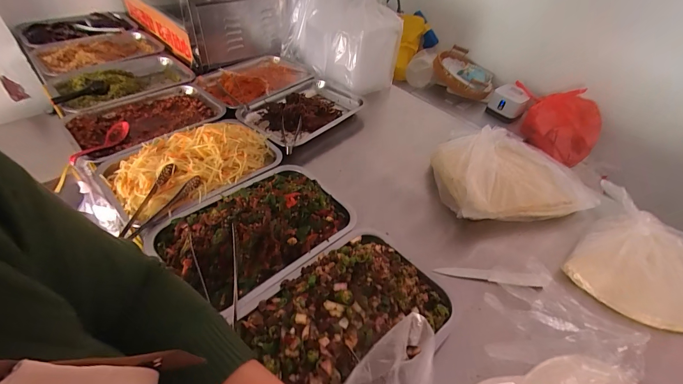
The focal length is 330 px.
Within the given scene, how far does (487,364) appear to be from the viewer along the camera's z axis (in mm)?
445

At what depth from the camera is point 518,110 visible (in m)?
1.277

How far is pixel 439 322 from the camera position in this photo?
1.517ft

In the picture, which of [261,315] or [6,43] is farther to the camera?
[6,43]

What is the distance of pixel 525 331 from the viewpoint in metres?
0.482

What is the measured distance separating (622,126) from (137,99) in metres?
2.028

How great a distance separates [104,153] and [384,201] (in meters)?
0.546

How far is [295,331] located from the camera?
1.291 feet

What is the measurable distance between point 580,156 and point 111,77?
1.466 m

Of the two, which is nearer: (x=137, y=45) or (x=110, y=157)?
(x=110, y=157)

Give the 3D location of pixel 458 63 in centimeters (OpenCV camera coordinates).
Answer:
(50.0, -54.9, 140.4)

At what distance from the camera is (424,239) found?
60.5 centimetres

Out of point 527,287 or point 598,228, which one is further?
point 598,228

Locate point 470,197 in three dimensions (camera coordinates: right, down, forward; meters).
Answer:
(0.234, 0.009, 0.596)

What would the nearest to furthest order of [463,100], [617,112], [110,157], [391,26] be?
[110,157] < [391,26] < [463,100] < [617,112]

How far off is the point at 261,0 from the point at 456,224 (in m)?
0.687

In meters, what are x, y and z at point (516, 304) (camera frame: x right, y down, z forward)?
(0.271, 0.175, 0.509)

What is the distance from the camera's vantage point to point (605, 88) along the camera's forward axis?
1593mm

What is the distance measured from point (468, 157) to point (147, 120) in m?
0.697

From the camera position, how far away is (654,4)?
132.7 cm

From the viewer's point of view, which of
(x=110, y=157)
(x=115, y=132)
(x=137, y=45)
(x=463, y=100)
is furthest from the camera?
(x=463, y=100)

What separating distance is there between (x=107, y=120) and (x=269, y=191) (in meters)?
0.442

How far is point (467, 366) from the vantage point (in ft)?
1.448
